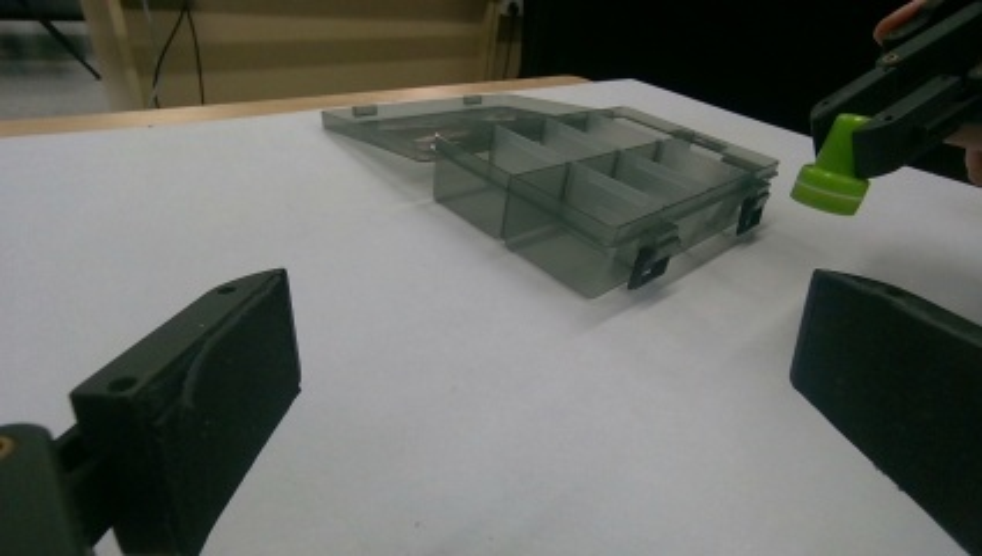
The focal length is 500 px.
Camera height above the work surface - 0.139 m
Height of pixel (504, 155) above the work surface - 0.027 m
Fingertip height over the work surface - 0.077 m
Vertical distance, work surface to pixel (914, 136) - 0.099 m
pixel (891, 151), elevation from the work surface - 0.093 m
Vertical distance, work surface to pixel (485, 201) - 0.020 m
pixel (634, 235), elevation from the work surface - 0.035 m
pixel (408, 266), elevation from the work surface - 0.000 m
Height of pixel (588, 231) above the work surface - 0.037 m
